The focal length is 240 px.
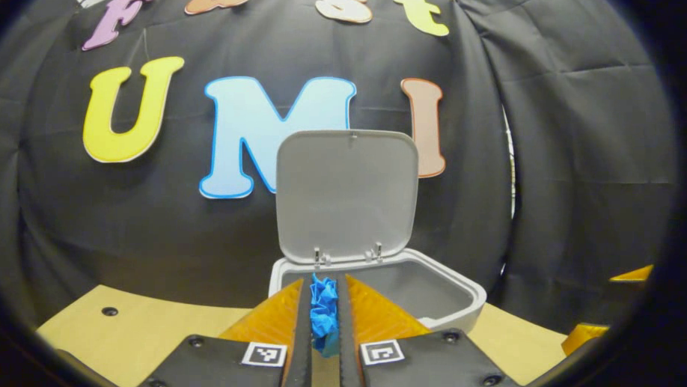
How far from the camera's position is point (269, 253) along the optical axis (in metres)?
0.602

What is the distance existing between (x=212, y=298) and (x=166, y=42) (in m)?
0.928

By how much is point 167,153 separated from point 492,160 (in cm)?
113.1

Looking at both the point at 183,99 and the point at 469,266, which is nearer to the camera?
the point at 183,99

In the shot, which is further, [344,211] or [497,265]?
[497,265]

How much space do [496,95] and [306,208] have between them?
1053mm

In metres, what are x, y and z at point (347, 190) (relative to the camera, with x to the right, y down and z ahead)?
(0.006, -0.005, 0.365)

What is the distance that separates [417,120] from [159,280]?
984mm

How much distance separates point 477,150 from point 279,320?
94.6 centimetres

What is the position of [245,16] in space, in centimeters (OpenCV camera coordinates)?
(-30.7, -66.1, 53.1)

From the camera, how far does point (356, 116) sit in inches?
25.84

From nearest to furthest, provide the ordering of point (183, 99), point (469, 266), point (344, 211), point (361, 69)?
point (344, 211)
point (183, 99)
point (361, 69)
point (469, 266)

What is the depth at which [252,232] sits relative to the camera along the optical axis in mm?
584

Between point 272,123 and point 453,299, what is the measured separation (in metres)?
0.576

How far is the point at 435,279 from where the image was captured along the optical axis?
0.291 meters

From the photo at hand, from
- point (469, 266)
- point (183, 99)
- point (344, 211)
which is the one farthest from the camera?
point (469, 266)

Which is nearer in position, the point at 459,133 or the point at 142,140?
the point at 142,140

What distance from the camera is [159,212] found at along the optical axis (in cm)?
50.2

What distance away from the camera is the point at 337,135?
1.134ft

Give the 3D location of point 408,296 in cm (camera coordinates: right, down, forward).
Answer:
(10.7, 18.8, 34.5)

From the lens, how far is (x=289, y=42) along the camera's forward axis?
23.19 inches

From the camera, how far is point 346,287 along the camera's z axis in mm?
124

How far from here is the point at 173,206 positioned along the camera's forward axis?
51.5 cm
